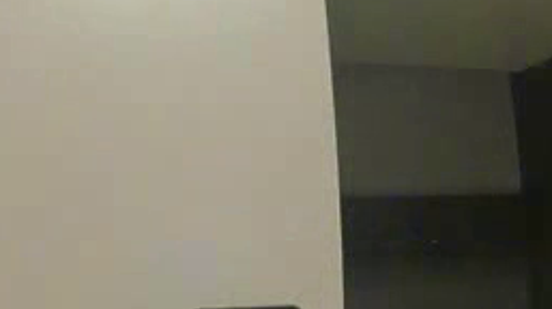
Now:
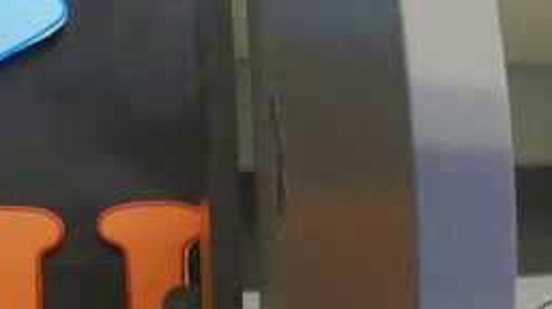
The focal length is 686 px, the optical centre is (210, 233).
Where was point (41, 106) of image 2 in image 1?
out of view
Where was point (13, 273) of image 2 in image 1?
out of view
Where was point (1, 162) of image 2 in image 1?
out of view
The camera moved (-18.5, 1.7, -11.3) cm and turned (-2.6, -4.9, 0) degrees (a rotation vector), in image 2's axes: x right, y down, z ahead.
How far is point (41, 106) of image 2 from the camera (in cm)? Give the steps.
Match in image 1: out of view, so can't triangulate
Estimated depth ≈ 73.9 cm
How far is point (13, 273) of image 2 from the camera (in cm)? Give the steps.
Match in image 1: out of view, so can't triangulate
Estimated depth ≈ 73.1 cm
